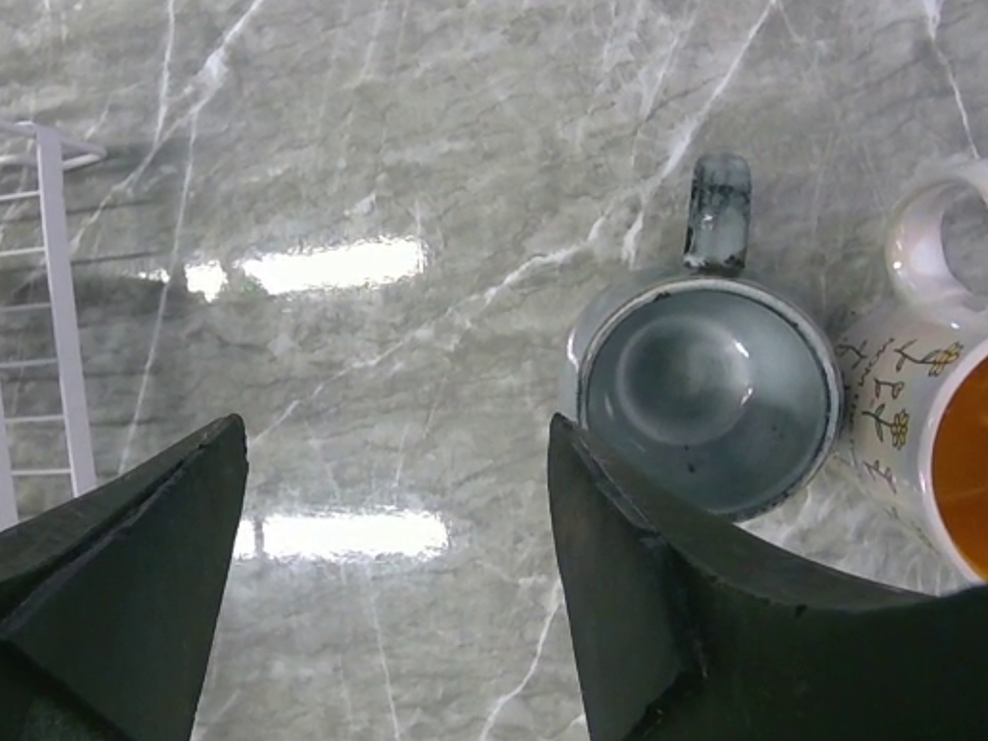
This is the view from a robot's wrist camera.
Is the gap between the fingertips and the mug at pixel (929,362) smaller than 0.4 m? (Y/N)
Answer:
Y
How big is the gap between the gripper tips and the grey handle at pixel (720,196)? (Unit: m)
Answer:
0.153 m from the fingertips.
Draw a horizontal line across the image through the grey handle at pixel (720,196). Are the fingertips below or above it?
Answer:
In the image, the fingertips are below the grey handle at pixel (720,196).
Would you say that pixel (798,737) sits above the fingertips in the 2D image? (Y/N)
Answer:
N.
